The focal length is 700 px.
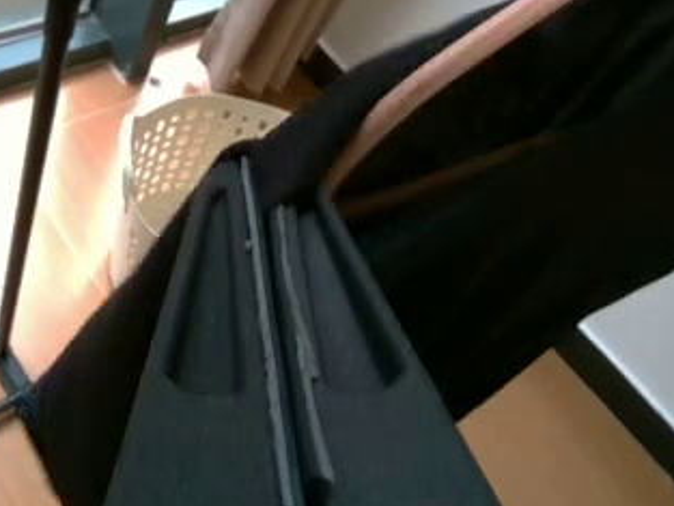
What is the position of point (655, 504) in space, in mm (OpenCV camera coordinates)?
(635, 512, 1598)

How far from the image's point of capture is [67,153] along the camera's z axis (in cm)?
138.8

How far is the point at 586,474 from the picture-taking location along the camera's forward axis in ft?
5.13

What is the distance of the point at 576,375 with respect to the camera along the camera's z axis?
5.619ft

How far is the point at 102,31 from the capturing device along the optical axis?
1505 millimetres

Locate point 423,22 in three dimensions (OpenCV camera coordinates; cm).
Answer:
(18.2, -50.6, 156.6)

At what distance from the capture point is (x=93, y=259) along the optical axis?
1.28m

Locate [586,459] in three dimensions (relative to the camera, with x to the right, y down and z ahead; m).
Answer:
(0.501, 0.424, 1.586)

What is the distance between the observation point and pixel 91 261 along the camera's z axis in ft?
4.20

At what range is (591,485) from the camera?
1556 mm

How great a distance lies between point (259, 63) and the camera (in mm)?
1596

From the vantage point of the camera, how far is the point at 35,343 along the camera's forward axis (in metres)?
1.14

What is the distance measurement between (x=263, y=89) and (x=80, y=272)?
0.68m
